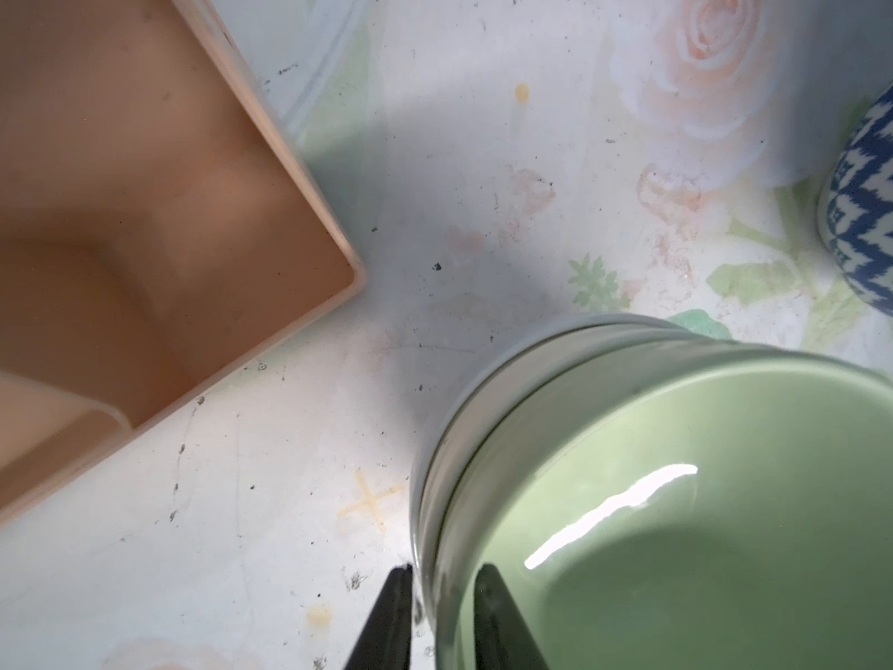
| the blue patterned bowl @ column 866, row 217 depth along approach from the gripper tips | 8 cm. |
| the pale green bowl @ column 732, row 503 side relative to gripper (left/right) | Right. |
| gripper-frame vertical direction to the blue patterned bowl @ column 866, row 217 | Up. |
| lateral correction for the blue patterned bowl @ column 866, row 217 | Right. |
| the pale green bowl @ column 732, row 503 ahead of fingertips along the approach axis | 2 cm. |
